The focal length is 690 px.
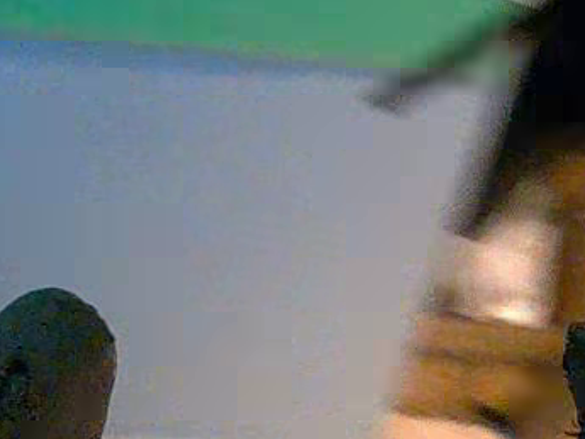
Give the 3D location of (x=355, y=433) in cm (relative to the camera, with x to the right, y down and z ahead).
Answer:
(7.0, 23.7, 74.4)

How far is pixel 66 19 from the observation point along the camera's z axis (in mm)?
436

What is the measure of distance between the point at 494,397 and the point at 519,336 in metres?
0.117

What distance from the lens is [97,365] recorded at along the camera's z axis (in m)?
0.096

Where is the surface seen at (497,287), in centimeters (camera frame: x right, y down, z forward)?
(23.6, 7.8, 78.5)

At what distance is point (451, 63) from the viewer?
0.445 meters

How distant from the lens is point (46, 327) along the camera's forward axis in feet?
0.276

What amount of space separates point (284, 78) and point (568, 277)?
516 millimetres

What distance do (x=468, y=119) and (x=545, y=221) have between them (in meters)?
0.401

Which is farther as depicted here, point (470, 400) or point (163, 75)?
point (470, 400)

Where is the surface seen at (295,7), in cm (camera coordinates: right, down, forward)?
(0.2, -12.7, 42.5)

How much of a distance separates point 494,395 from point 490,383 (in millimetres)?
23

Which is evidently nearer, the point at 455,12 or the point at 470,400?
the point at 455,12

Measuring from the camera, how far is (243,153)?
1.646 feet

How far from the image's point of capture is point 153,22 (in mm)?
435

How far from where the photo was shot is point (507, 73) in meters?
0.451

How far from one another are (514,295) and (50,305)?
0.765 metres

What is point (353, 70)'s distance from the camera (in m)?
0.451

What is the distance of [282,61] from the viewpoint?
450 millimetres

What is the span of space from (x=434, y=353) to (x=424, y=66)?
1.491 feet
